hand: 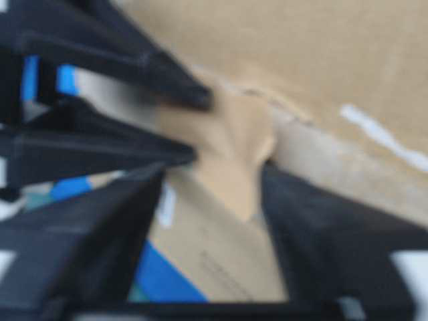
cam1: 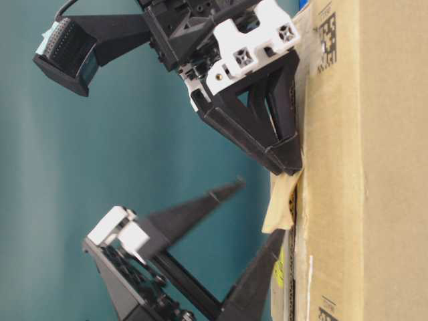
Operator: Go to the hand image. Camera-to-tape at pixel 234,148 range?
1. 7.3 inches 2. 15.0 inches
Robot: 1
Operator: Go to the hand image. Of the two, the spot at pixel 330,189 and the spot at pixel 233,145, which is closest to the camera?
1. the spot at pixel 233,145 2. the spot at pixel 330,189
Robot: 2
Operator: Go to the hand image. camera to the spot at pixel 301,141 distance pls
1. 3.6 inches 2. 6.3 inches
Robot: 2
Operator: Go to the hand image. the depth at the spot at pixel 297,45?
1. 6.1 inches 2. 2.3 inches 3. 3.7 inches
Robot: 1
